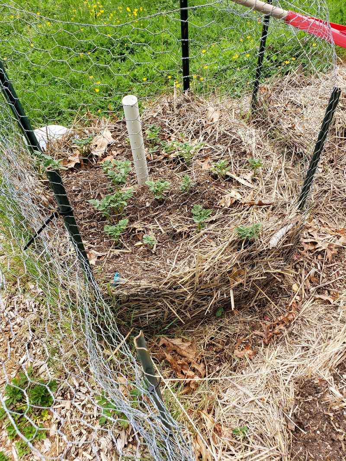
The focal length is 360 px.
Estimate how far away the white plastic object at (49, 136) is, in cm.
287.7
